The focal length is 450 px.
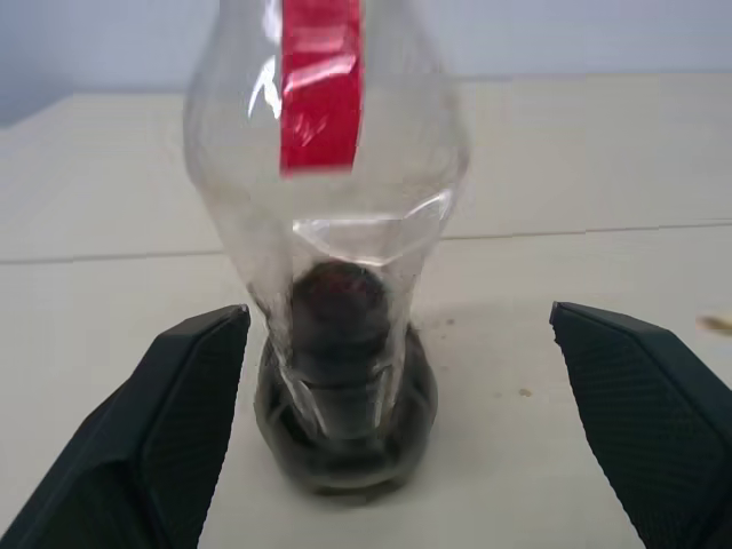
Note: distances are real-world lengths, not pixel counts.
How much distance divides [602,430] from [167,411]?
74mm

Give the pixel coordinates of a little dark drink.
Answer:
[344,424]

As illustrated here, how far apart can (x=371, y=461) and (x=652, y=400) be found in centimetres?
7.6

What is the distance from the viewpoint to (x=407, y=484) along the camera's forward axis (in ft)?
0.452

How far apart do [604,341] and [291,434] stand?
0.271ft

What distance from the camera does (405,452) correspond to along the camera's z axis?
13.1cm

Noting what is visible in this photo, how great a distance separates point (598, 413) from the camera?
0.083m

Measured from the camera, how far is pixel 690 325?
0.197 meters

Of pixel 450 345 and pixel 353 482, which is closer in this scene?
pixel 353 482

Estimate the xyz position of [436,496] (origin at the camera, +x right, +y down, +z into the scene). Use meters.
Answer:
(0.021, 0.066, 0.133)

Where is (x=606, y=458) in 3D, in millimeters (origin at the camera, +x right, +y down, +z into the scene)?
(44, 33, 81)

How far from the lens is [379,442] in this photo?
0.124 metres

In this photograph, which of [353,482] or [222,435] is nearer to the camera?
[222,435]

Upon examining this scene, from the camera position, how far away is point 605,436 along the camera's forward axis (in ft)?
0.265

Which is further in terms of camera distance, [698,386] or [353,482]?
[353,482]

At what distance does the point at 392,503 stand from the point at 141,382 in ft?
0.310

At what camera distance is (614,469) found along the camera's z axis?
78 mm

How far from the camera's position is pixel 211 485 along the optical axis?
0.244 ft
